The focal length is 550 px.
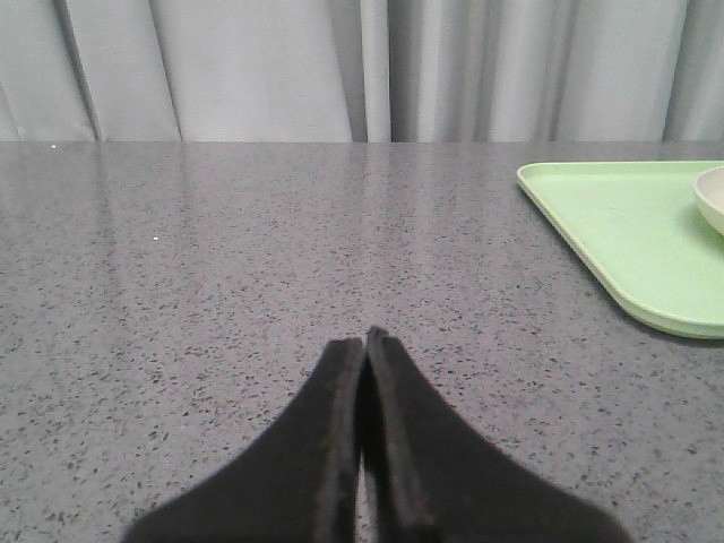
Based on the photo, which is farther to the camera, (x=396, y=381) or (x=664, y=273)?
(x=664, y=273)

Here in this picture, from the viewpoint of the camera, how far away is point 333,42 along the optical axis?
591mm

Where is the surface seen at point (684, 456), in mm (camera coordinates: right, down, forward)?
(116, 76, 201)

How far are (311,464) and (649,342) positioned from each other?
0.243 meters

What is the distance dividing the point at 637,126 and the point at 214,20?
18.72 inches

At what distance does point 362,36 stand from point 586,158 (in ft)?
0.865

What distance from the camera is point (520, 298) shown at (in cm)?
30.6

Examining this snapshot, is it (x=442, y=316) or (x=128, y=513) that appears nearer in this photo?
(x=128, y=513)

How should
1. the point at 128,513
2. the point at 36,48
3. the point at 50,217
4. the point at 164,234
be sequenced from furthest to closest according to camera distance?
the point at 36,48 > the point at 50,217 > the point at 164,234 > the point at 128,513

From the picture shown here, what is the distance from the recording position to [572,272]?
1.098 feet

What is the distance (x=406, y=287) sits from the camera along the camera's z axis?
31.8cm

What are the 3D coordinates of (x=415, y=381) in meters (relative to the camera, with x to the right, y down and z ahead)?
(0.009, 0.024, 0.097)

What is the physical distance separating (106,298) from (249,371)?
0.114 metres

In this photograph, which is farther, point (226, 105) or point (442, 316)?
point (226, 105)

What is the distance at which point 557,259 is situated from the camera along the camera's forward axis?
1.146ft

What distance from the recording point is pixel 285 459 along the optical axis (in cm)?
7.2

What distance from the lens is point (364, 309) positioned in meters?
0.296

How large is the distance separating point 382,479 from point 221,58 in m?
0.585

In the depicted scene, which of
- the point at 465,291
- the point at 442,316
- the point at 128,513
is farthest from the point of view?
the point at 465,291

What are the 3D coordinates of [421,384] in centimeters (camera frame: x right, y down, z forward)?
(1.0, 2.4, 9.7)

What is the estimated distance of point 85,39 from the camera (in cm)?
58.1

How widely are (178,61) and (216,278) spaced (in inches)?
14.30

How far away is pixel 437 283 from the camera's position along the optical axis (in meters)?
0.323
